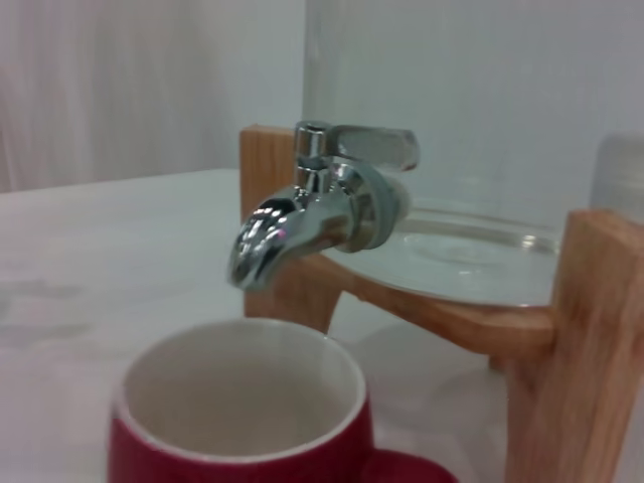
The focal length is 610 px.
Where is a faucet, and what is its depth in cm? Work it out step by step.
Pixel: (313, 207)
Endpoints: (285, 188), (384, 242)
Size in the image = √((384 - 285)² + (242 - 188)²) = 113 px
Physical size ≈ 4.1 cm
Distance from the camera = focal length · physical size / size in the image = 610 · 4.1 / 113 = 22.1 cm
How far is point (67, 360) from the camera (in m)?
0.356
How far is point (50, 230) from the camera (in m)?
0.537
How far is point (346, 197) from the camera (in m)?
0.212
